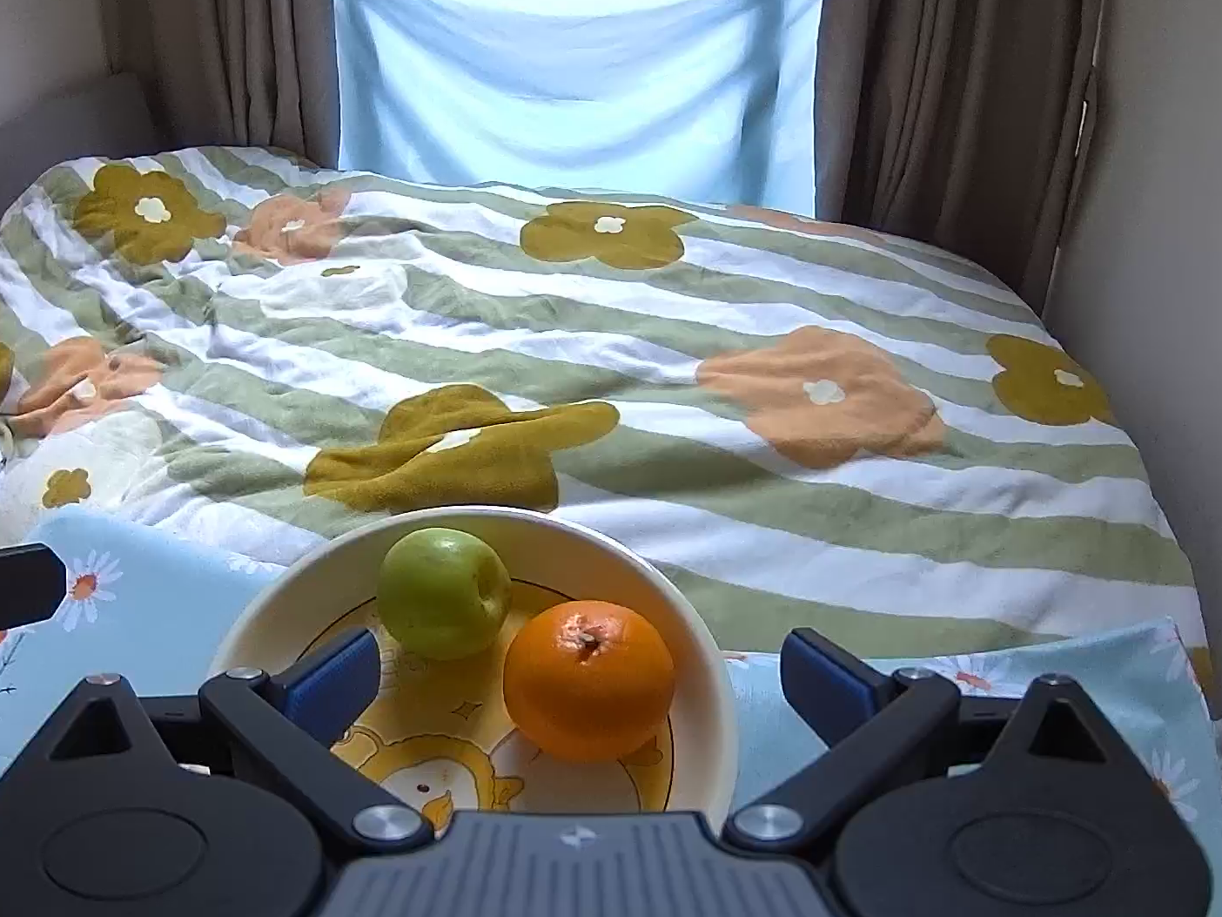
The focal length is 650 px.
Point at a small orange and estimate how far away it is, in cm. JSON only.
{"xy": [588, 670], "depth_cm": 21.0}
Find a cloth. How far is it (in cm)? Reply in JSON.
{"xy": [956, 57], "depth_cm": 88.4}
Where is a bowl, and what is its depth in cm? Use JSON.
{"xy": [438, 737], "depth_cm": 23.8}
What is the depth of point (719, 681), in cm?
22.4
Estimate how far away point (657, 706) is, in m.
0.216
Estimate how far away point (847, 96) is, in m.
1.035
